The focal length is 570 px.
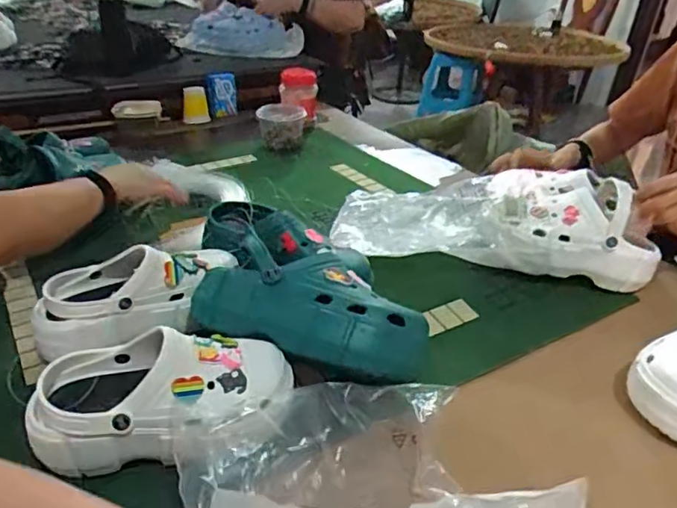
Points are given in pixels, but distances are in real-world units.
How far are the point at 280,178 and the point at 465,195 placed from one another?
1.442ft

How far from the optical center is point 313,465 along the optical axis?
0.536 meters

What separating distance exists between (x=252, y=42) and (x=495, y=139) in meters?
0.735

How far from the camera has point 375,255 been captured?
0.832 m

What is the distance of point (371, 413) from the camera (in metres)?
0.551

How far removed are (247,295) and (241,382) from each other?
106 mm

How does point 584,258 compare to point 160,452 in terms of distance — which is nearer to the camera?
point 160,452

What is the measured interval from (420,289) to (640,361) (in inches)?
10.15

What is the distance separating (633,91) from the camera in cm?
106.8

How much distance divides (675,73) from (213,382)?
91.9 cm

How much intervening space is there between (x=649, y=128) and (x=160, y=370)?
3.215 ft

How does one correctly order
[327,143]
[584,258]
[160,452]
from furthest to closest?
[327,143] > [584,258] > [160,452]

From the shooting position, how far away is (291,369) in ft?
1.993

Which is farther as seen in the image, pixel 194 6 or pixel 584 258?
pixel 194 6

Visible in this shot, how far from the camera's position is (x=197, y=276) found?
0.678 m

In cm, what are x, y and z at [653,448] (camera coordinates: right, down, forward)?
(31.9, 19.8, 61.0)

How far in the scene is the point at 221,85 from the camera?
138.8 cm

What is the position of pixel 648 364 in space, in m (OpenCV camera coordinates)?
(0.324, 0.116, 0.630)

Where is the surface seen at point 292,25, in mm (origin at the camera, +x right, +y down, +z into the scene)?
(-141, -703, 1763)

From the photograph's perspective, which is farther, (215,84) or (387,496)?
(215,84)

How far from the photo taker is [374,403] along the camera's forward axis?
21.68 inches

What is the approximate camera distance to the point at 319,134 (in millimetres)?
1318

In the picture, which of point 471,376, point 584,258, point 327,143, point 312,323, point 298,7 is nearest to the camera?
point 312,323
